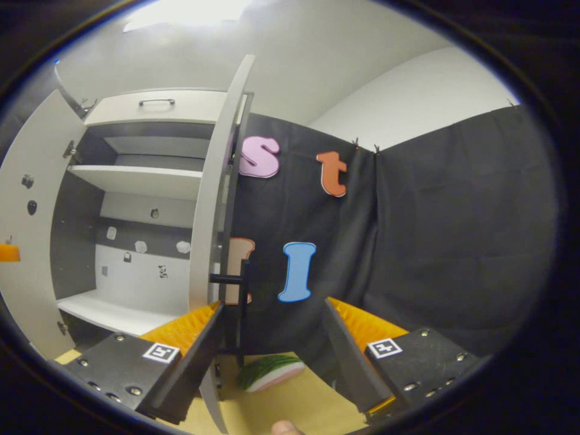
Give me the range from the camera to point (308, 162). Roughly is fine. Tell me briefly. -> Along the camera's viewing axis, point (308, 162) is 89 centimeters out.
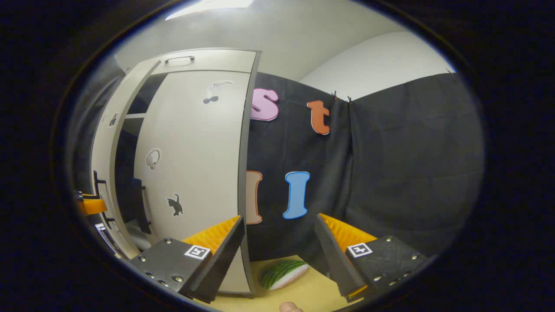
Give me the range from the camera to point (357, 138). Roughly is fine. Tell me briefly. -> Along the camera's viewing axis, point (357, 138) is 86 centimeters out.
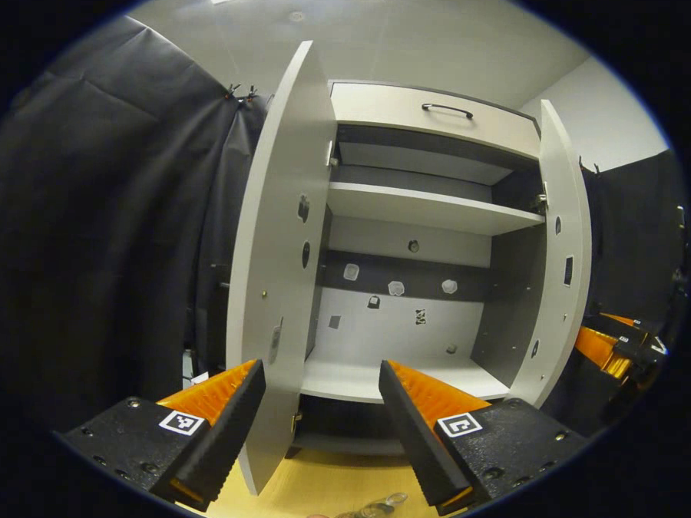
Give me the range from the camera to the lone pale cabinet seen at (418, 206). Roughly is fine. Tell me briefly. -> Along the camera's viewing axis, the lone pale cabinet seen at (418, 206) is 49 centimeters out.
